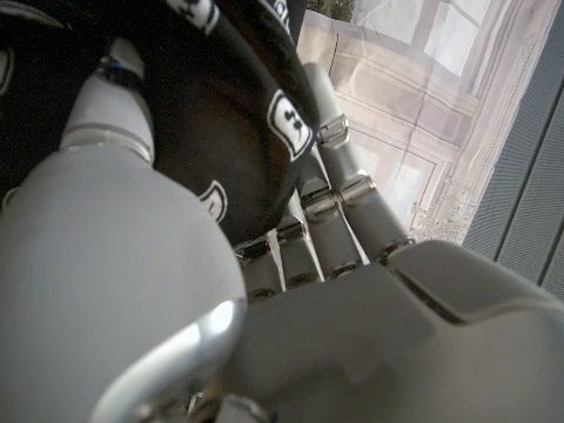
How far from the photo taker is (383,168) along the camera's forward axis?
544 mm

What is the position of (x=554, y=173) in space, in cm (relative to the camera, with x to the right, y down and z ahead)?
(112.4, -14.4, 116.3)

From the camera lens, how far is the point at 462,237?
25.68 inches

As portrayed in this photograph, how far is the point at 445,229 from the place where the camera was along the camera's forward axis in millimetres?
637

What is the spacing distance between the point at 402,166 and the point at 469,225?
0.24 m

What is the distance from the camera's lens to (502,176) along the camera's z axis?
1.36 m

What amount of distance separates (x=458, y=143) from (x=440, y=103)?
0.317ft

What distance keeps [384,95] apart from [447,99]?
0.477 feet

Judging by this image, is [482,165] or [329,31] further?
[482,165]

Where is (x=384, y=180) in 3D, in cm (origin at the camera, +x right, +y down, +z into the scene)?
(20.8, -5.8, 55.0)

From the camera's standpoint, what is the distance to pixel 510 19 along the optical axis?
1.852 feet

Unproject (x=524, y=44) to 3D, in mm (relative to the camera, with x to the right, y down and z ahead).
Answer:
(502, -320, 586)

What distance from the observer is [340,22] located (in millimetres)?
498

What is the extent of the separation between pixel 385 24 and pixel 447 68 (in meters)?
0.15

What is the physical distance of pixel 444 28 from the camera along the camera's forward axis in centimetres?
52.2

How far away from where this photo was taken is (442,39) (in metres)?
0.53

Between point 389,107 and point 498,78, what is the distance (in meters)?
0.26

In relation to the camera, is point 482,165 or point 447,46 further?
point 482,165

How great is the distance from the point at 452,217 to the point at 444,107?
23.0cm

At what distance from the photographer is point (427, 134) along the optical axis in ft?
1.85
